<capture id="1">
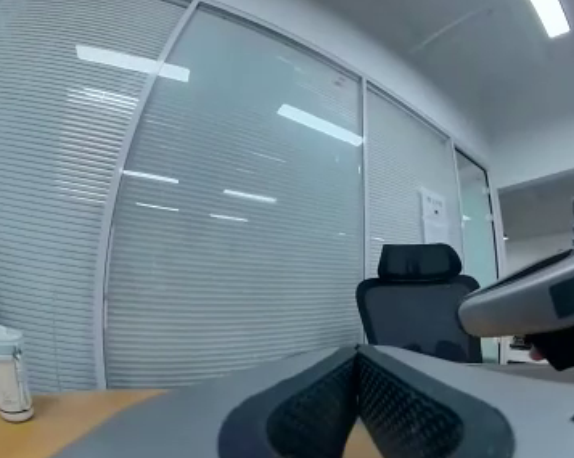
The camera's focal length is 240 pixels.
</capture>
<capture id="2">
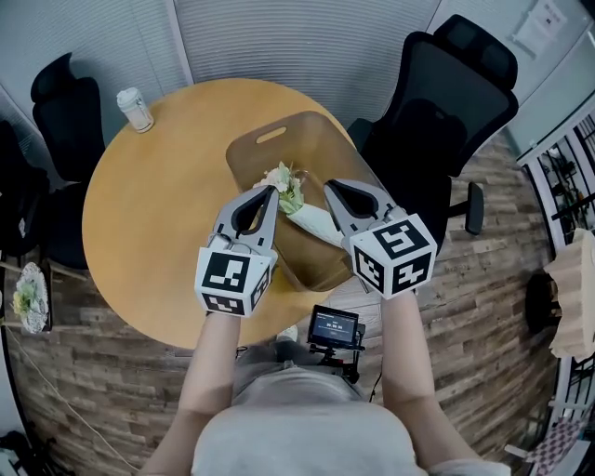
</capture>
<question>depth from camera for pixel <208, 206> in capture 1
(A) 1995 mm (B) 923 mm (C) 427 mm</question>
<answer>(B) 923 mm</answer>
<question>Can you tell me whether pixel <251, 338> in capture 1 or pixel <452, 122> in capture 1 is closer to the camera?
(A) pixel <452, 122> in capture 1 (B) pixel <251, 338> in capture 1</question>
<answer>(B) pixel <251, 338> in capture 1</answer>
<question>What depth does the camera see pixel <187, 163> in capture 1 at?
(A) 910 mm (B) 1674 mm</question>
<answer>(A) 910 mm</answer>
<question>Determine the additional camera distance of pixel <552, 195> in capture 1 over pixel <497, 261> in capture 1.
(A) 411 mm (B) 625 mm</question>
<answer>(B) 625 mm</answer>
